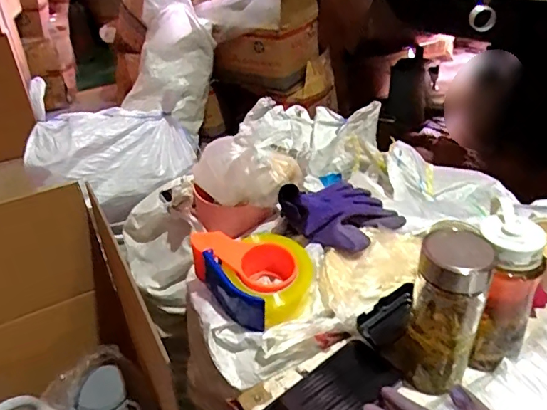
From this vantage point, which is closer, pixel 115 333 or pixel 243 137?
pixel 243 137

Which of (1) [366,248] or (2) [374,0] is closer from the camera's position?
(1) [366,248]

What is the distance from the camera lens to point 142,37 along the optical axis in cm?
211.3

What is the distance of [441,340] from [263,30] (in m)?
1.629

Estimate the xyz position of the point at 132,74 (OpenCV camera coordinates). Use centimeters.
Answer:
(-76.6, -71.1, 254.9)

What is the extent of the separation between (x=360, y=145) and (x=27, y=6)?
6.130ft

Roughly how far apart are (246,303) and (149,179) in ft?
1.581

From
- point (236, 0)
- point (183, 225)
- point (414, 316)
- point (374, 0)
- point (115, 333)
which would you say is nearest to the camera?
point (414, 316)

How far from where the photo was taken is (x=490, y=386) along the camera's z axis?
54.1cm

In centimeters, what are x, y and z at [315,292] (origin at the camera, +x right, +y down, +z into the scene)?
(5.9, 12.2, 65.1)

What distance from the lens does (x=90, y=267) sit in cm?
101.7

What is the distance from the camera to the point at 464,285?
1.514 ft

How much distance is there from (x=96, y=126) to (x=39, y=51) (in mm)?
1796

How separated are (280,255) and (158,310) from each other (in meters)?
0.344

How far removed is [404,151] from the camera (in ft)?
2.933

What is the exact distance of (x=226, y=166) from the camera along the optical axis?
0.746m

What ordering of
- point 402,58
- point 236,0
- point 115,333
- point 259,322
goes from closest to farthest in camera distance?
point 259,322 < point 115,333 < point 236,0 < point 402,58

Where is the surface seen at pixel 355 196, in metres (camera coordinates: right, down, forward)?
(0.130, -0.014, 0.745)

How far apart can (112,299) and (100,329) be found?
0.071 m

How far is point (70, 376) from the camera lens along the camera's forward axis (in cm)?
84.9

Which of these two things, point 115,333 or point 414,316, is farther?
point 115,333

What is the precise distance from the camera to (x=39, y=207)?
87.4cm

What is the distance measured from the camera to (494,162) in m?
2.340
